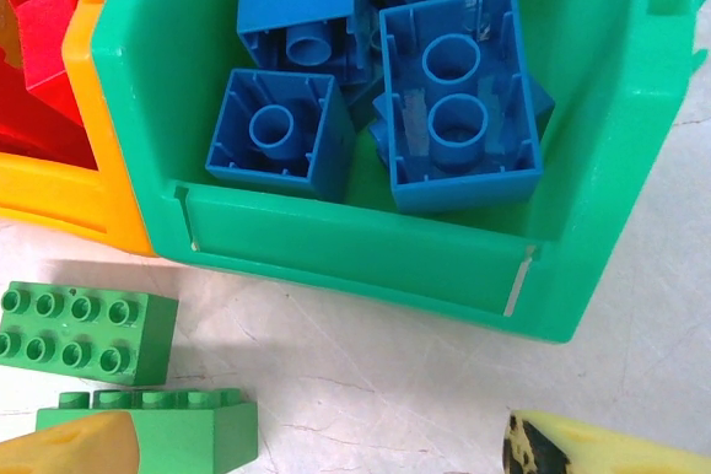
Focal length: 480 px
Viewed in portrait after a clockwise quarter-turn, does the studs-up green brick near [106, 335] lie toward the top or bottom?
top
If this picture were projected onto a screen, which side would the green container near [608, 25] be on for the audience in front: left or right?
right
